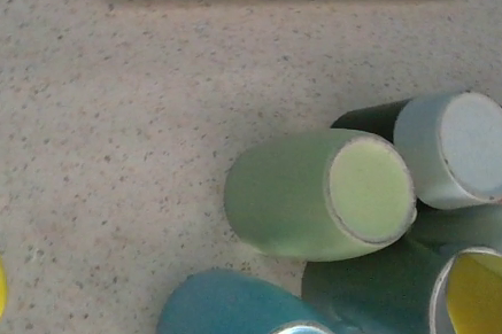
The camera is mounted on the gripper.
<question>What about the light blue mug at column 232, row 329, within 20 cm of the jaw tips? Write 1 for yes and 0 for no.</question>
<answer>1</answer>
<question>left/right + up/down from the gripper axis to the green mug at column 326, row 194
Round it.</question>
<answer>Right: 5 cm, then down: 6 cm.</answer>
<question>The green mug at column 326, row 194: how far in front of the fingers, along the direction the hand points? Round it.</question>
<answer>11 cm.</answer>
